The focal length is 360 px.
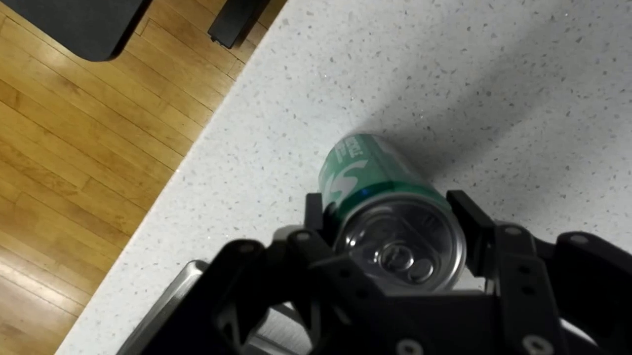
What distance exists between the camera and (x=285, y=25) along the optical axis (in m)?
0.21

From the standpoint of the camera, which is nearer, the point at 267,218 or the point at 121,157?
the point at 267,218

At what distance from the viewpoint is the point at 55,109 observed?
42.88 inches

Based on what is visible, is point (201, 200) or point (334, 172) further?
point (201, 200)

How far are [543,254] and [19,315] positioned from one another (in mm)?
1767

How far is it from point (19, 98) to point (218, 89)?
0.60 metres

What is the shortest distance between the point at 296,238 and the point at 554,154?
0.20m

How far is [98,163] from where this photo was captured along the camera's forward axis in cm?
114.5

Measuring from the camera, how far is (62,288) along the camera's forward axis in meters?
1.30

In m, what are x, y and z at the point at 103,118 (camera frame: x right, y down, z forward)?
(-0.651, -0.181, 1.097)

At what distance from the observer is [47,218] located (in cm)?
121.0

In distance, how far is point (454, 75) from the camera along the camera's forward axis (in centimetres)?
21.9

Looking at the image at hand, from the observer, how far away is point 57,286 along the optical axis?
4.264 ft

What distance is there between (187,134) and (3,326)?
1071 mm

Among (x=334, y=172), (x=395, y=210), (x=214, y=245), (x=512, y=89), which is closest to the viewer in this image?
(x=395, y=210)

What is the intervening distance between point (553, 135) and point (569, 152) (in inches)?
0.65

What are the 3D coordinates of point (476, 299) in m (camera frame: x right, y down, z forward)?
(0.042, 0.032, 0.097)

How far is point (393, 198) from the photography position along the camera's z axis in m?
0.13

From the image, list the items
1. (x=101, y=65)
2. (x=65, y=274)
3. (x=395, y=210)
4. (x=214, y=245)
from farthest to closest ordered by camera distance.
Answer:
(x=65, y=274), (x=101, y=65), (x=214, y=245), (x=395, y=210)

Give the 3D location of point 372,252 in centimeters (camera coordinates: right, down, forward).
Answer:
(2.0, 2.8, 13.7)

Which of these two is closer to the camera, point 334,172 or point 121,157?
point 334,172

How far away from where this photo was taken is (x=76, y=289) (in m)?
1.30

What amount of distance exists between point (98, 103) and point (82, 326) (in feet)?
3.26
